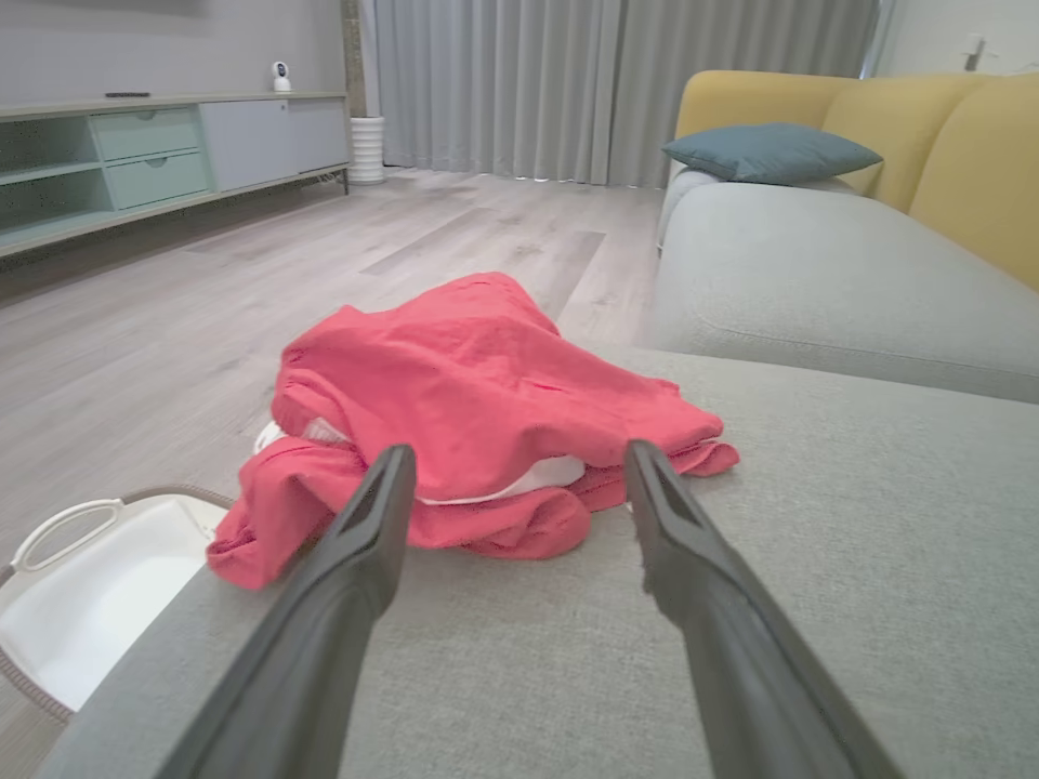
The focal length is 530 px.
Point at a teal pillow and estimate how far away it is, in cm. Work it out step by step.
Location: (778, 153)
Edges: (668, 153), (877, 153)
Size in the image = 877 − 668 = 209 px
Actual size ≈ 61.6 cm
Depth = focal length × actual size ÷ size in the image = 530 × 61.6 ÷ 209 = 156.2 cm
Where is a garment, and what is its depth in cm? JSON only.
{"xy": [446, 374], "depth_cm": 24.7}
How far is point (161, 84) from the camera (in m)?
2.086
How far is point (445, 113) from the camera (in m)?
3.619
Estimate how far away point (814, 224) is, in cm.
99.5
